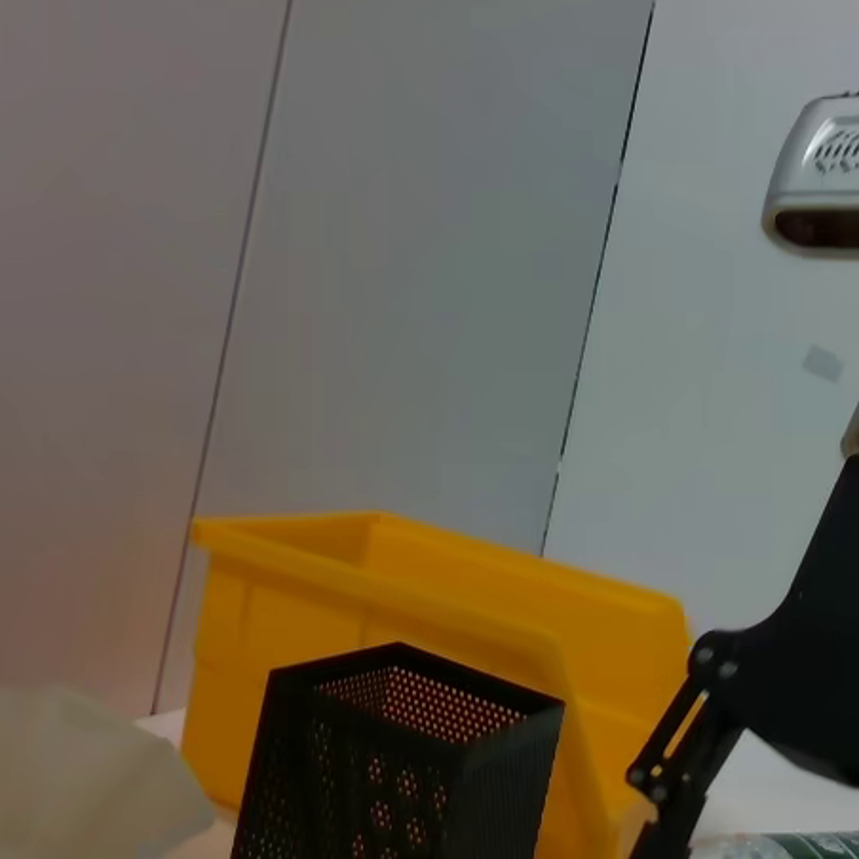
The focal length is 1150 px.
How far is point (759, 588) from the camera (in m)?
0.927
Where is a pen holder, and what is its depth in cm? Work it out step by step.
Pixel: (394, 766)
Endpoints: (253, 751), (555, 751)
Apparent size = 555 - 253 = 302 px
Real size ~ 9.4 cm
Depth = focal length * real size / apparent size = 1150 * 9.4 / 302 = 35.8 cm
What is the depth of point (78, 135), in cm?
49.3
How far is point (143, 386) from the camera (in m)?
0.553
